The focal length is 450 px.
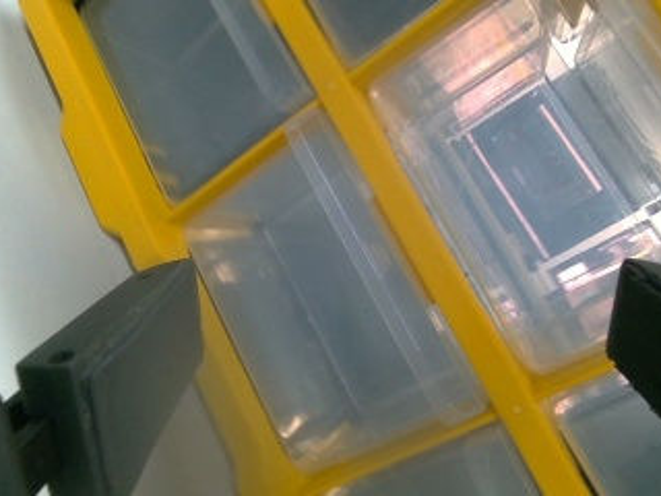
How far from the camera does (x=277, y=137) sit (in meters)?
0.166

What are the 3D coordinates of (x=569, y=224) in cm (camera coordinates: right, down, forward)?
(7.4, -0.7, 13.3)

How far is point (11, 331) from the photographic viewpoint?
0.143 meters

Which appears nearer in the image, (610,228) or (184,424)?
(610,228)

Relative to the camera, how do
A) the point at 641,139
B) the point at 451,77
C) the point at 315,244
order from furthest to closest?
the point at 315,244
the point at 451,77
the point at 641,139

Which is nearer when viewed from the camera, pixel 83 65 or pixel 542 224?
pixel 542 224

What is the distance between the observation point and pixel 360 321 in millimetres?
161

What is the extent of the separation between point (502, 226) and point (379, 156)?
4.6 centimetres

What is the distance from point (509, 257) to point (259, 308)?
9.5cm

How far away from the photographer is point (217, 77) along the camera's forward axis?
0.604ft

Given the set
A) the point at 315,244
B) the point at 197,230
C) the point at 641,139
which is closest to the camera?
the point at 641,139

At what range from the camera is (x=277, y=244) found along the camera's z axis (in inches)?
6.87

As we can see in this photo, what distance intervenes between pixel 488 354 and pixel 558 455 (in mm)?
35

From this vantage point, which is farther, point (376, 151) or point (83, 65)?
point (83, 65)

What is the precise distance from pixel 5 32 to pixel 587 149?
24.3cm

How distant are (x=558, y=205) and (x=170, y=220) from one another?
0.145m

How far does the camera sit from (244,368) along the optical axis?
17.9cm

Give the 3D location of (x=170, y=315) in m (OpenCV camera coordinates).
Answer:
(-0.029, 0.012, 0.084)

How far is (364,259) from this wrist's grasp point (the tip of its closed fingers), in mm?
38

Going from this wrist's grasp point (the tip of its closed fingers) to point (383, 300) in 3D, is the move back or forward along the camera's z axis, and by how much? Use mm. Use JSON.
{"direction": "forward", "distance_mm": 33}

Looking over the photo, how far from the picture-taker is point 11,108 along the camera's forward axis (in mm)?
187

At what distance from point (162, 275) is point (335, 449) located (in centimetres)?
10.9

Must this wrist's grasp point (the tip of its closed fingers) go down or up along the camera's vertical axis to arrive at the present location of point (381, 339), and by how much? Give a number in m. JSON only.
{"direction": "down", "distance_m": 0.024}

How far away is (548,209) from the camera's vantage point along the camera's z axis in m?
0.135

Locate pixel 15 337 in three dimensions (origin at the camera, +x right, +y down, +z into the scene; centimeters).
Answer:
(-9.5, 2.7, 14.3)

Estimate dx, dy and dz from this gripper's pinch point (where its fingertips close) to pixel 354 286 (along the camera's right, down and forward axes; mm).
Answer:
(-9, 5, 50)

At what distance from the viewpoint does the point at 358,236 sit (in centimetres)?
15.0
